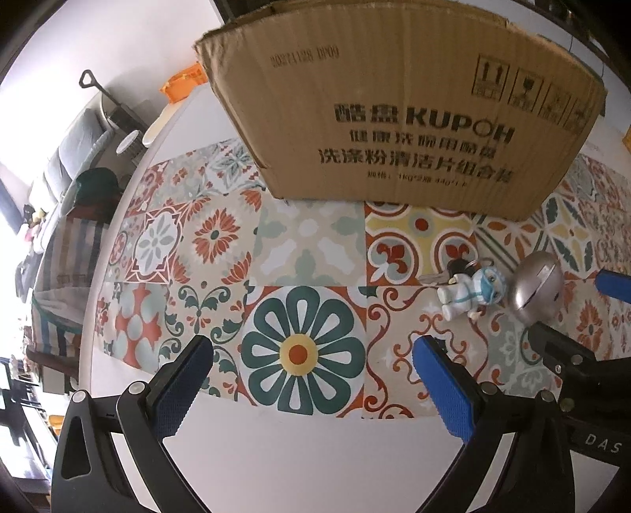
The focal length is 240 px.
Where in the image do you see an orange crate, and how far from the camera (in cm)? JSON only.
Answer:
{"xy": [183, 80], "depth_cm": 88.1}

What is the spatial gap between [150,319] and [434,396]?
24.3 cm

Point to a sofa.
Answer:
(71,157)

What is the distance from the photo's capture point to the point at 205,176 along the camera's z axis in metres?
0.26

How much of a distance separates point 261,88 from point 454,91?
0.10 meters

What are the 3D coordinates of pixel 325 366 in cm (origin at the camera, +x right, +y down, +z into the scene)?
(0.9, 6.6, 15.5)

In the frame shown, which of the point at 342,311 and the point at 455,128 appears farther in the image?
the point at 342,311

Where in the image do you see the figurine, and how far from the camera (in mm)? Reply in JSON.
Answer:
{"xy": [471, 290], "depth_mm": 131}

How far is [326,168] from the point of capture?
157mm

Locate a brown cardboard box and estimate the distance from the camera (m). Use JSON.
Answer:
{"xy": [394, 118], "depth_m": 0.105}

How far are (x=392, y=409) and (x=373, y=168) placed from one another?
0.16m

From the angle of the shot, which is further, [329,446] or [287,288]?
[287,288]

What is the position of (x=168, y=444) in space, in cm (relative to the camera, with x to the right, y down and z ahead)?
(-13.4, 16.4, 15.0)

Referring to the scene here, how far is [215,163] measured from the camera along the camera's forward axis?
0.852ft

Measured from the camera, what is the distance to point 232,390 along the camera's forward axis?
0.16m

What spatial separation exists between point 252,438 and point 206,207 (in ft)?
0.72

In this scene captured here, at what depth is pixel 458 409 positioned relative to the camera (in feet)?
0.20

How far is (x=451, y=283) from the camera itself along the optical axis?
0.14 m

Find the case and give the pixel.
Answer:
[536, 285]

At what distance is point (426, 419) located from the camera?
0.413 feet

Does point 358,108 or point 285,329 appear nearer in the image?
point 358,108

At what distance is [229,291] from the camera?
0.19 meters
